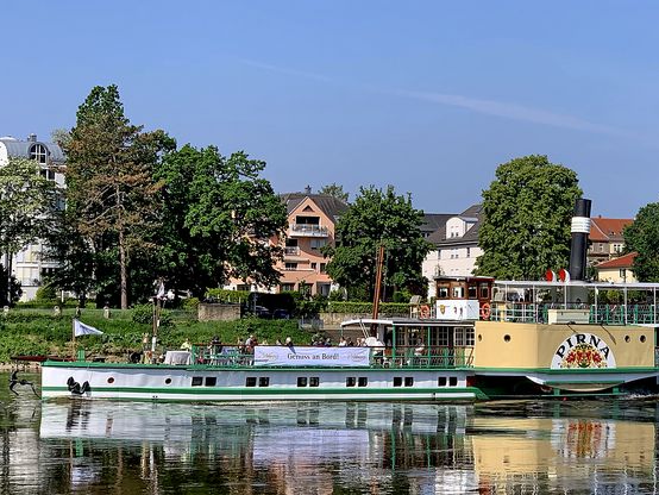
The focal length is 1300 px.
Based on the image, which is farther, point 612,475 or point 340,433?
point 340,433

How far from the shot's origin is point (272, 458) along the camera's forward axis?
45.6m

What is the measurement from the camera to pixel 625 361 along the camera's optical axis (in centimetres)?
6524

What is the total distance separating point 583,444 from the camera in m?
49.0

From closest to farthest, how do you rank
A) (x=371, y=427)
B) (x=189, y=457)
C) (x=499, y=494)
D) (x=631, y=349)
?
1. (x=499, y=494)
2. (x=189, y=457)
3. (x=371, y=427)
4. (x=631, y=349)

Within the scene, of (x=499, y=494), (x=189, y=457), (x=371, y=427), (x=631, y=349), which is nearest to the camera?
(x=499, y=494)

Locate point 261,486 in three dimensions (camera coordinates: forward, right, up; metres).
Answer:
(39.80, -2.07, -7.25)

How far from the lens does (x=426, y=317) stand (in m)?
70.7

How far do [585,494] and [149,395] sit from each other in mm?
27820

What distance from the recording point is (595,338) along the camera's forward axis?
6449cm

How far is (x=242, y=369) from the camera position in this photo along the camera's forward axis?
6176 cm

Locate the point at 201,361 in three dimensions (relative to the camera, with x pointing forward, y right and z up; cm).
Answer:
(6294, -610, -544)

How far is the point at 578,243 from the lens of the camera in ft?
222

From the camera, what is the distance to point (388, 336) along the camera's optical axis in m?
79.7

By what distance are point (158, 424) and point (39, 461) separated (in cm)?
1061

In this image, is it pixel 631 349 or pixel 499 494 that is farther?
pixel 631 349

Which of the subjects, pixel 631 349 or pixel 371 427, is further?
pixel 631 349

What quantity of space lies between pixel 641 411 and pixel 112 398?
81.5 feet

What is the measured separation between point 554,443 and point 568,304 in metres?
17.3

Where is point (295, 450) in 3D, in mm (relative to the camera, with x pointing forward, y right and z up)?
(47823, -1230, -7422)

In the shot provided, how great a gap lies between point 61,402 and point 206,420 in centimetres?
836

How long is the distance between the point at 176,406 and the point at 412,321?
1227cm

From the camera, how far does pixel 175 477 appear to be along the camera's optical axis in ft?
136
